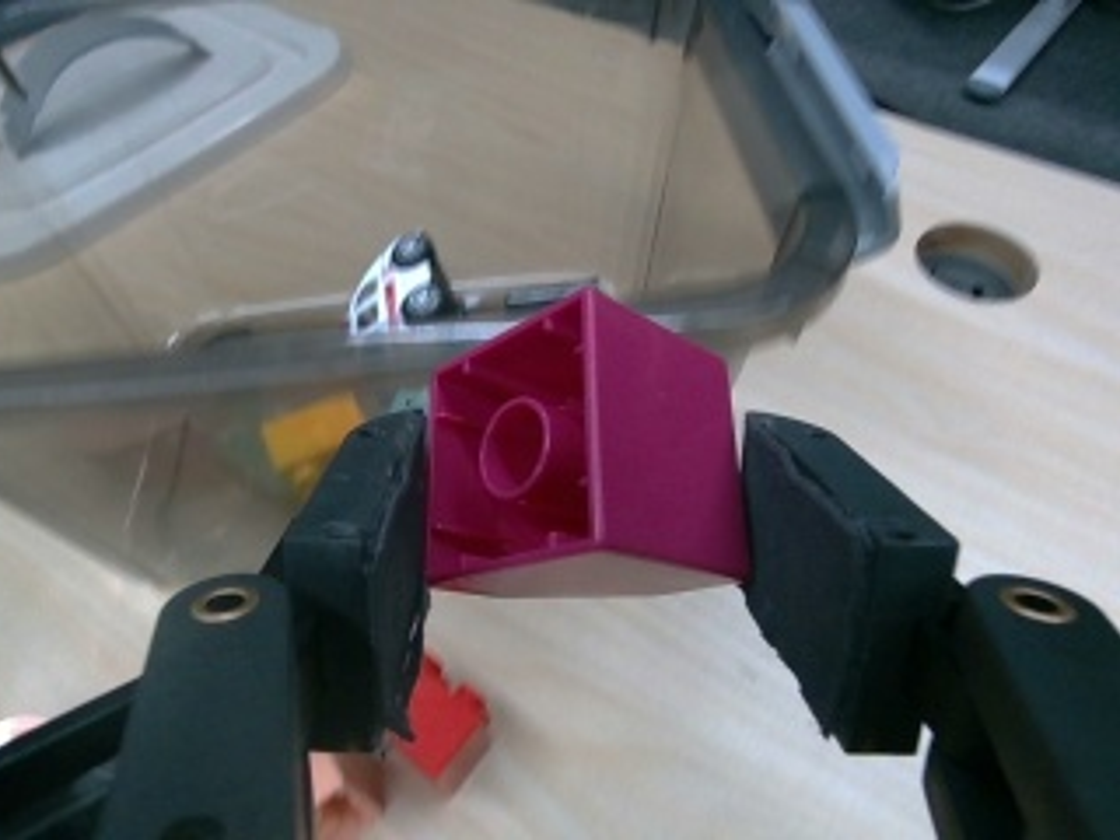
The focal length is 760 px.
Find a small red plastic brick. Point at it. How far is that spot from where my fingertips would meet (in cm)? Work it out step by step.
Where the fingertips would meet: pixel (580, 464), depth ~ 11.2 cm
Small red plastic brick: pixel (446, 708), depth ~ 19.9 cm
Ahead = object depth - fingertip depth = 19.9 - 11.2 = 8.7 cm
Right of the fingertips ~ -2.8 cm
Down from the fingertips ~ 6.9 cm
Straight-line distance = sqrt(ahead**2 + right**2 + down**2) = sqrt(8.7**2 + (-2.8)**2 + 6.9**2) = 11.5 cm
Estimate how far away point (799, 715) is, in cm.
22.4
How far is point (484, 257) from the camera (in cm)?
32.3
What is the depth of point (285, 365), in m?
0.140
